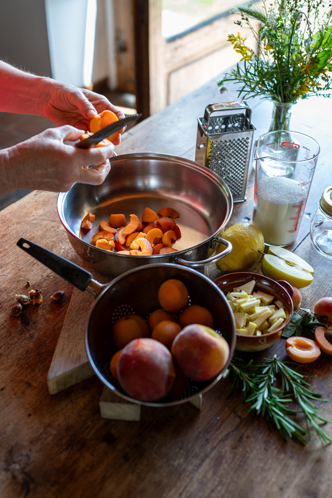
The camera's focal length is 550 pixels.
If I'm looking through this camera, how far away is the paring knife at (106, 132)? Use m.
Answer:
Along the camera's viewing axis, the paring knife at (106, 132) is 0.741 m out.
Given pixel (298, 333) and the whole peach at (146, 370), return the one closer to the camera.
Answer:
Comparing pixel (298, 333) with the whole peach at (146, 370), the nearer to the camera is the whole peach at (146, 370).
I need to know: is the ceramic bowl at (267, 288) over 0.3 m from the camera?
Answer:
yes
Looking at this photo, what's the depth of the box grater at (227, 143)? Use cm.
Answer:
The range from the camera to the box grater at (227, 143) is 92.8 cm.
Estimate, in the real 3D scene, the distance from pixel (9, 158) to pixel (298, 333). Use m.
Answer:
The Euclidean distance from pixel (9, 158) to pixel (298, 333) measures 0.450 m.
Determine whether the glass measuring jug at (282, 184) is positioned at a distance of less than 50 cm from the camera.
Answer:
no
